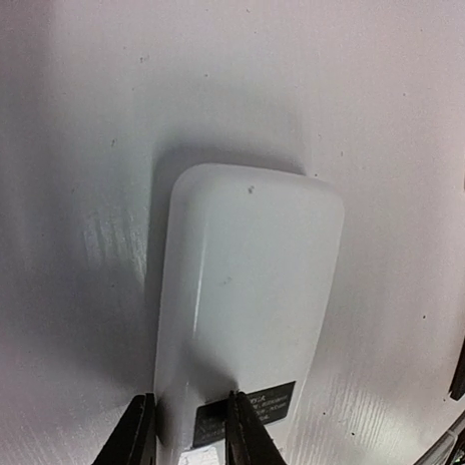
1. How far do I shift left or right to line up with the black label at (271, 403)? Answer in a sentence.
The side offset from the fingertips to the black label at (271, 403) works out to 0.027 metres right.
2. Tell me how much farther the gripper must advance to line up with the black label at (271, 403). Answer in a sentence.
The approach-axis offset between the TCP and the black label at (271, 403) is 0.006 metres.
